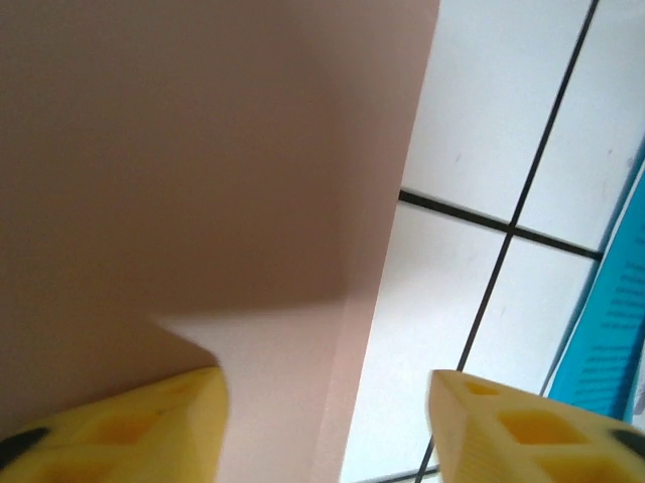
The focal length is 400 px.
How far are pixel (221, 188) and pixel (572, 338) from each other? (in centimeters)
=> Roughly 17.9cm.
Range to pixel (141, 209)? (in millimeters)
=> 75mm, roughly.
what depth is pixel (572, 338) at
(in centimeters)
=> 18.2cm, roughly.
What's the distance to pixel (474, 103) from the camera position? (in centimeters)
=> Approximately 11.3cm.
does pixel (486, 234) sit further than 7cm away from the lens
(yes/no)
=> Yes
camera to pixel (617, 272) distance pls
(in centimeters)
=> The depth is 18.5cm.
